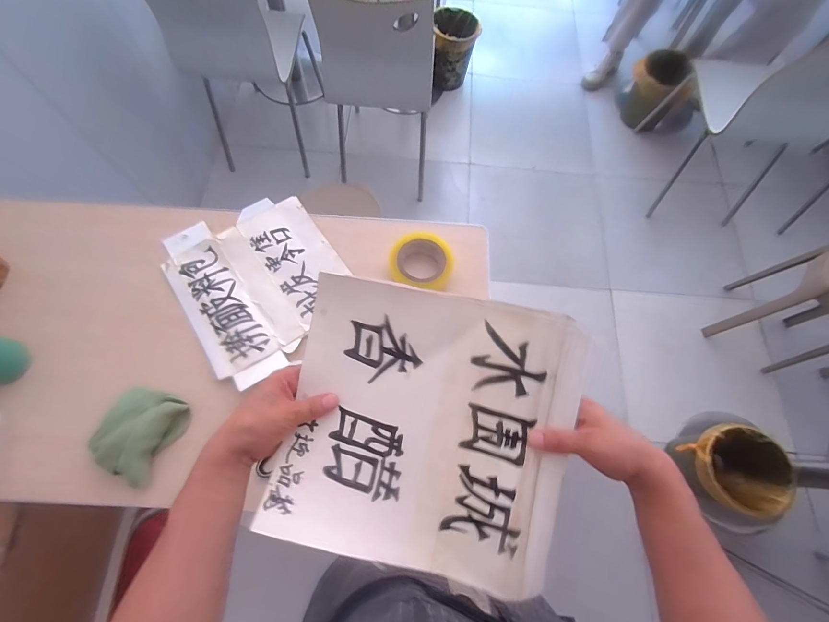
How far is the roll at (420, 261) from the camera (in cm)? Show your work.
Edge pixels: (388, 261), (453, 261)
Real span ≈ 12.3 cm
Span in pixels = 453 - 388 = 65 px
Focal length ≈ 370 px
Distance from the camera = focal length × real span / span in pixels = 370 × 12.3 / 65 = 70.0 cm
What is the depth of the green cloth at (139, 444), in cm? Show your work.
Edge pixels: (167, 392), (108, 472)
Real span ≈ 15.8 cm
Span in pixels = √((167 - 108)² + (472 - 392)²) = 99 px
Distance from the camera = focal length × real span / span in pixels = 370 × 15.8 / 99 = 59.1 cm
